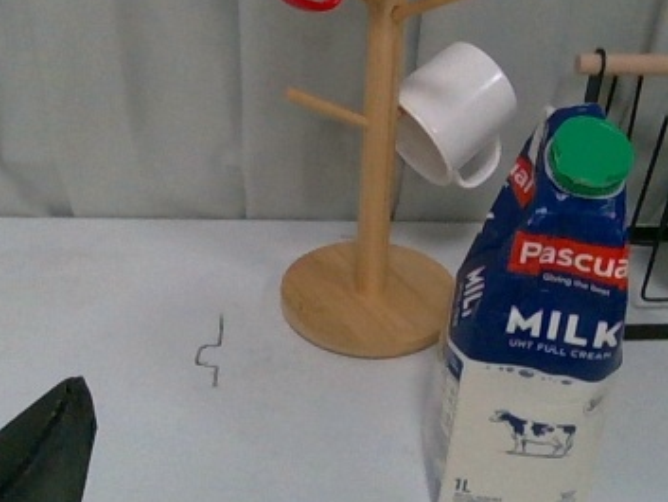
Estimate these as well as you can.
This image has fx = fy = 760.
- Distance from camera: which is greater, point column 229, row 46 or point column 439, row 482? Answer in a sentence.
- Seen from the camera, of point column 229, row 46 and point column 439, row 482 the further one is point column 229, row 46.
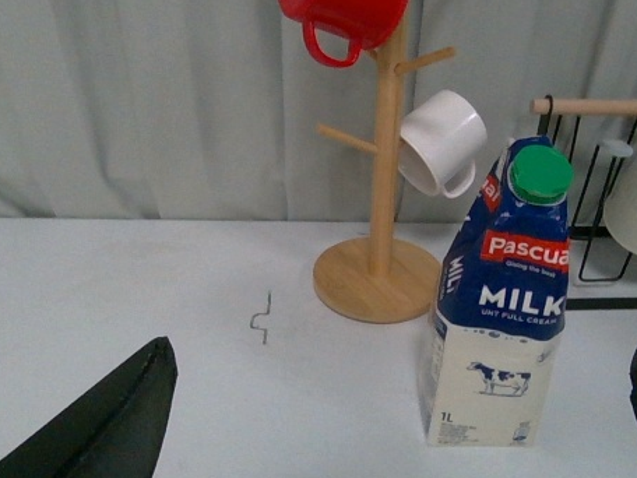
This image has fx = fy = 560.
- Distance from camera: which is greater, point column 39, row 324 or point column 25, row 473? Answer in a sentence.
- Seen from the camera, of point column 39, row 324 and point column 25, row 473 the further one is point column 39, row 324.
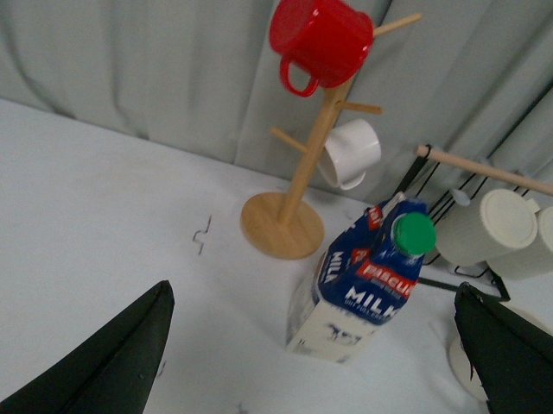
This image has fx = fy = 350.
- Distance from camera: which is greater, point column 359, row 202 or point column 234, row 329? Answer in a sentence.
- Seen from the camera, of point column 359, row 202 and point column 234, row 329 the further one is point column 359, row 202.
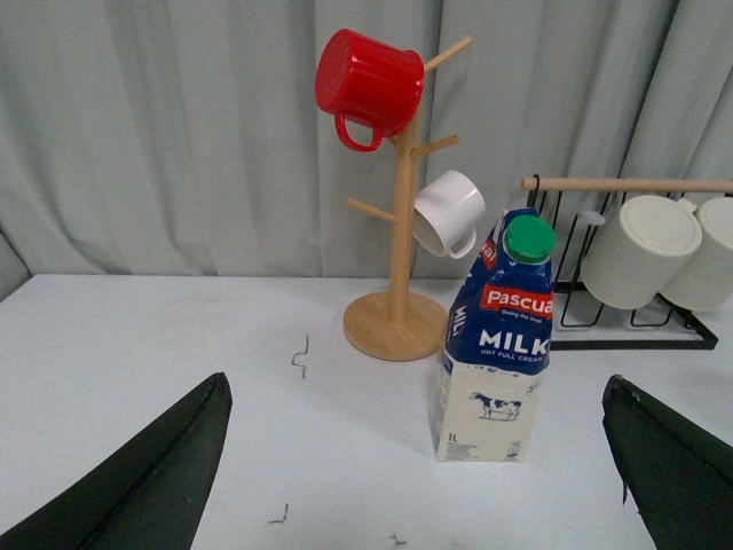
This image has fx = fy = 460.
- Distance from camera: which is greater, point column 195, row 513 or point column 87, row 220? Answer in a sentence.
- Seen from the camera, of point column 195, row 513 and point column 87, row 220 the further one is point column 87, row 220.
